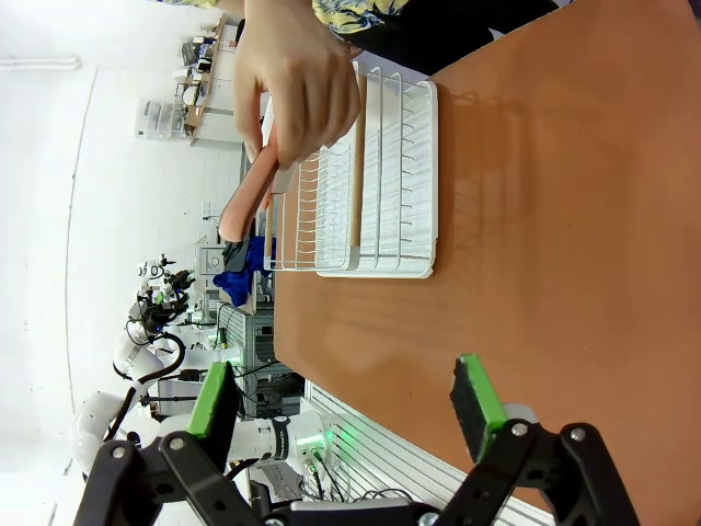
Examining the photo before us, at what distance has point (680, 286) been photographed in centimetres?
25.9

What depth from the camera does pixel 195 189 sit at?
17.064ft

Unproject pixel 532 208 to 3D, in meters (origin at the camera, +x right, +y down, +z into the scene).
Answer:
(0.206, -0.069, 0.416)

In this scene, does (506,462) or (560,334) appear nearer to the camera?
(506,462)

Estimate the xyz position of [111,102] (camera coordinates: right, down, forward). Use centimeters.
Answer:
(-330.9, -230.2, 441.8)

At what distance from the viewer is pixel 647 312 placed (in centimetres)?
28.8

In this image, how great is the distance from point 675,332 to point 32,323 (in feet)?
20.176

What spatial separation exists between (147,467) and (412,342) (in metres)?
0.545

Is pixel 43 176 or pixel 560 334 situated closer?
pixel 560 334

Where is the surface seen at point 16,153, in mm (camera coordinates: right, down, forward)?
(-4575, -1582, 3848)

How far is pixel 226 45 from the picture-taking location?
3791 millimetres

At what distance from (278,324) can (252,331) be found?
95.6 centimetres

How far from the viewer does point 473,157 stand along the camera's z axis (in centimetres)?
50.2

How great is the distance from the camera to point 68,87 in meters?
4.063

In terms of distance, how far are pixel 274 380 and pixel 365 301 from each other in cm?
189.6

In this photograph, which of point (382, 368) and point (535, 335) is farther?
point (382, 368)

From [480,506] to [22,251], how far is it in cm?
601.1

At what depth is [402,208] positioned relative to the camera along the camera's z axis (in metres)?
0.641

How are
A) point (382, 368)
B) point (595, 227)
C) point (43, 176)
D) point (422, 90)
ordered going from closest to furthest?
point (595, 227)
point (422, 90)
point (382, 368)
point (43, 176)

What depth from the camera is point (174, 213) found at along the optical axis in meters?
5.092

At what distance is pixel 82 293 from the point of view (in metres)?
4.556

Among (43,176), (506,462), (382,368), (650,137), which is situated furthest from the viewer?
(43,176)

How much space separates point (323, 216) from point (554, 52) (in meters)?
0.657
